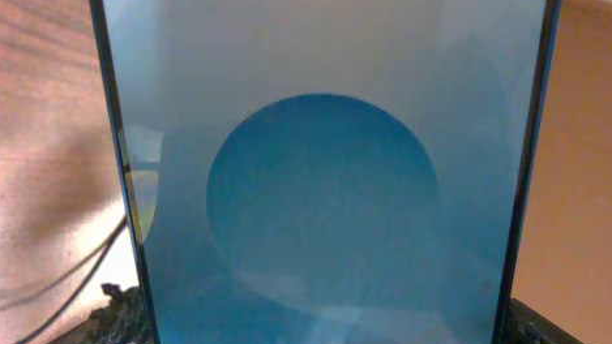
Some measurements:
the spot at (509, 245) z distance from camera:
7.8 cm.
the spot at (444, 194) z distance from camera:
7.5 cm.
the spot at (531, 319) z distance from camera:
8.0 cm.
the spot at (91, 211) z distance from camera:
34.4 cm.
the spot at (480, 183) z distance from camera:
7.4 cm.
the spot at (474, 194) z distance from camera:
7.5 cm.
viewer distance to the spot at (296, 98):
7.1 cm.
